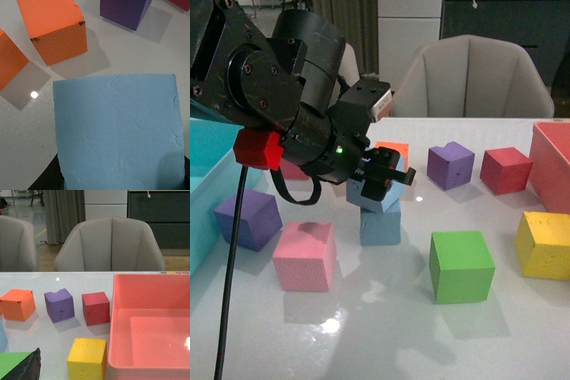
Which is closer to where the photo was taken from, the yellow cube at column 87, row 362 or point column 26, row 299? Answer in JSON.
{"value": "yellow cube at column 87, row 362"}
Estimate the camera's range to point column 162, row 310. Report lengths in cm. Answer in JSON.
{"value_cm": 60.5}
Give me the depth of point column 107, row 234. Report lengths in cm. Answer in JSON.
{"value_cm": 104.2}
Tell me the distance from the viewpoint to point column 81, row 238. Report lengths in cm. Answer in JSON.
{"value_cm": 104.6}
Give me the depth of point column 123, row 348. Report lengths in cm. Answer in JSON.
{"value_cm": 47.9}
